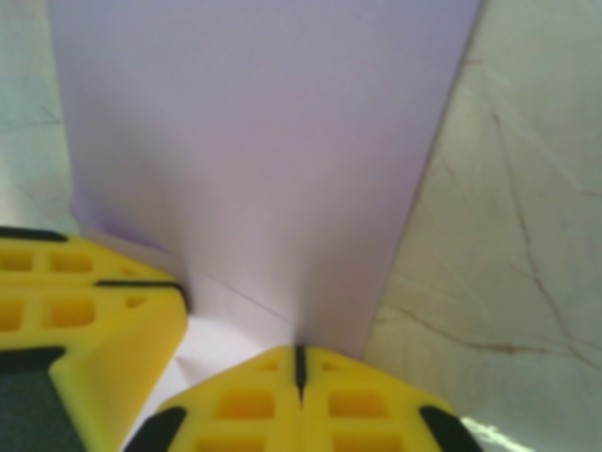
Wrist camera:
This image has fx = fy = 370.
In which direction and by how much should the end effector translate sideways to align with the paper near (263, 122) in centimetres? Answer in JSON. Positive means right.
{"right_cm": -0.8}

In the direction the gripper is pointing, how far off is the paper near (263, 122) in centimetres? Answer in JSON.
{"result_cm": 0.7}

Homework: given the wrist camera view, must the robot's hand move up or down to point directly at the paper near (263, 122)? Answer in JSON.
{"result": "up"}

